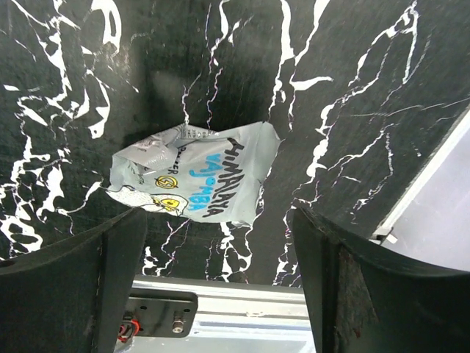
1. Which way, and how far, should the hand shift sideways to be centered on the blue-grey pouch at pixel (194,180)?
Left: 0.6 inches
